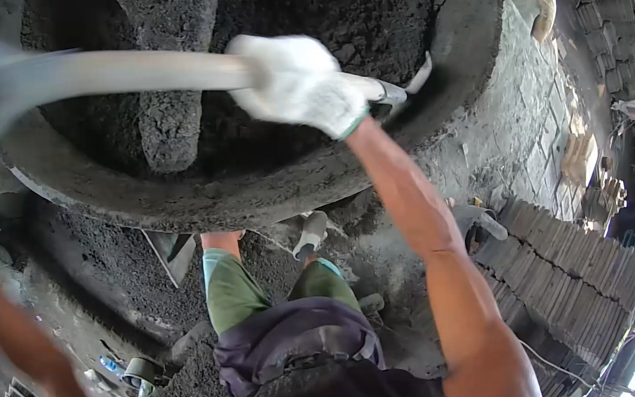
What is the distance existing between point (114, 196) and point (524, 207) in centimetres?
231.9

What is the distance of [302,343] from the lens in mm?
430

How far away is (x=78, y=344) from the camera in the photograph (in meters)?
1.261

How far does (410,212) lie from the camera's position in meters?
0.316

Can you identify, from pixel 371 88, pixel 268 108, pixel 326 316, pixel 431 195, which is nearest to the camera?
pixel 268 108

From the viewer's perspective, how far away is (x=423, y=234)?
32.1 centimetres

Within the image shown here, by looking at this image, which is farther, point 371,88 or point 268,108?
point 371,88

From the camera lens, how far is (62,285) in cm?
121.9

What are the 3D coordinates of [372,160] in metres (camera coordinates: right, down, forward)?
(0.061, -0.041, 0.301)

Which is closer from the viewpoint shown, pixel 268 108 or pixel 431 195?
pixel 268 108

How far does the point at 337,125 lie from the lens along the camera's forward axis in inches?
10.86

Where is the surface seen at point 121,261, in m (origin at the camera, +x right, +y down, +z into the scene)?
(-0.995, 0.346, 1.131)

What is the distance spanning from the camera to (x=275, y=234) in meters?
1.250

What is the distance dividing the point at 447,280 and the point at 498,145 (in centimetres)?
198.3

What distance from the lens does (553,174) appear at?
6.982 feet

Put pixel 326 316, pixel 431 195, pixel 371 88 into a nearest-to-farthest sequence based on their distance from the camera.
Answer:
pixel 431 195 → pixel 371 88 → pixel 326 316

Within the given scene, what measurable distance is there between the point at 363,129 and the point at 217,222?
288 millimetres

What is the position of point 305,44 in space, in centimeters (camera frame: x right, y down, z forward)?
(-1.1, -16.8, 26.7)

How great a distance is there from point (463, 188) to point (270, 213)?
5.352 ft

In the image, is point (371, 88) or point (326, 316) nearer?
point (371, 88)

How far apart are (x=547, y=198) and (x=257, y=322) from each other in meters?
3.088

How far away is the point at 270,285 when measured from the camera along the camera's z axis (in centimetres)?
160.4

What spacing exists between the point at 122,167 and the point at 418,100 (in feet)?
2.521
